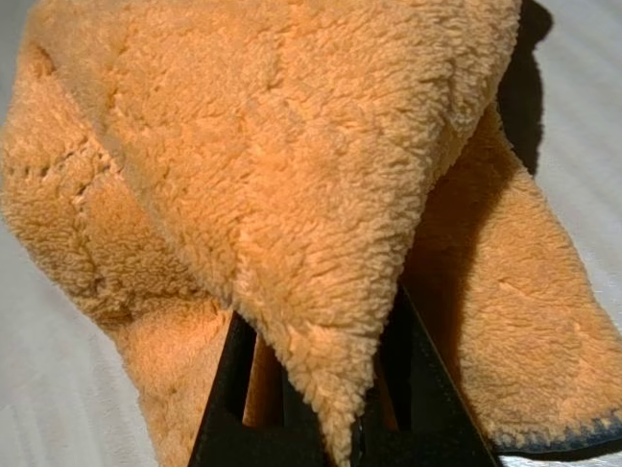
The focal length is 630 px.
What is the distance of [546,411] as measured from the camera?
0.425 ft

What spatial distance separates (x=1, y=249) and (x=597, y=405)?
206 millimetres

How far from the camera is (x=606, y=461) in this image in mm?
144

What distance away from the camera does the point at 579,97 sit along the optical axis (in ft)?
0.620

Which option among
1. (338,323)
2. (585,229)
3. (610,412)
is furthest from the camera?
(585,229)

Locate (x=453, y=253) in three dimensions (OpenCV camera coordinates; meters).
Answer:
(0.031, 0.004, 0.139)

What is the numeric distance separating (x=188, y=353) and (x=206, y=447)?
0.059 metres

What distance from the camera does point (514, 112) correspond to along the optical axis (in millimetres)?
193

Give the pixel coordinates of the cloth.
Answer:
(258, 150)

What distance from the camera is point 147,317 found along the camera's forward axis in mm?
142

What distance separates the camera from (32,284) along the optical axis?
21.8cm

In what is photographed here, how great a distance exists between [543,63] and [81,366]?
17.3 centimetres

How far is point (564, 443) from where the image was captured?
0.131 m

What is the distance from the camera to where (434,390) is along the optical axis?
90mm

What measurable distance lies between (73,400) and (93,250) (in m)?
0.085

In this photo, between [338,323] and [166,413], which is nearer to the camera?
[338,323]

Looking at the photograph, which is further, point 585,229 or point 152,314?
point 585,229

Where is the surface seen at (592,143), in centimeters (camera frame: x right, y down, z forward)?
(7.8, -2.5, 18.1)
